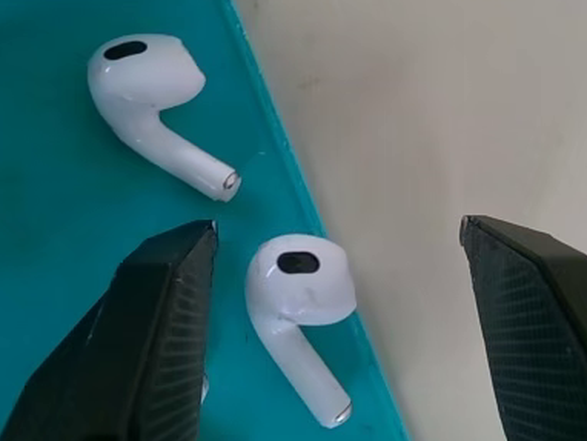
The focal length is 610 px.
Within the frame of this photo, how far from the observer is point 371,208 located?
0.13 m

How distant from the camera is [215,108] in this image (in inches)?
4.96

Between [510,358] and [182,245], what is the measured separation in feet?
0.17

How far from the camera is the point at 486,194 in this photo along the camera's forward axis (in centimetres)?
13.3

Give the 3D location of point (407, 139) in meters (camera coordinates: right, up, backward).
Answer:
(0.026, 0.018, -0.134)

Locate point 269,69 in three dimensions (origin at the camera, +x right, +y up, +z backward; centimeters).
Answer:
(-0.5, 3.3, -13.1)

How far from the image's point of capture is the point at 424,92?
5.33 inches

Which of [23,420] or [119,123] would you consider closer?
[23,420]

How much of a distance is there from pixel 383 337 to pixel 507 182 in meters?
0.04

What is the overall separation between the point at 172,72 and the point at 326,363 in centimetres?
6.4

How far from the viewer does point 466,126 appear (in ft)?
0.44

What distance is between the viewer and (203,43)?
127 millimetres

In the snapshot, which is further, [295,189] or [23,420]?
[295,189]

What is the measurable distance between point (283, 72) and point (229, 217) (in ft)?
0.11

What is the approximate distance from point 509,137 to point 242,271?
67 mm

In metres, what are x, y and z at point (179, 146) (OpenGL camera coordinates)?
(-0.022, 0.014, -0.117)

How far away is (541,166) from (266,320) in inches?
2.86

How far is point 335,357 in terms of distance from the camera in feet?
0.40

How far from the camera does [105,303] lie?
0.07 metres

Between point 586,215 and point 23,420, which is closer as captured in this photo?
point 23,420

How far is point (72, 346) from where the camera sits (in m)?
0.07
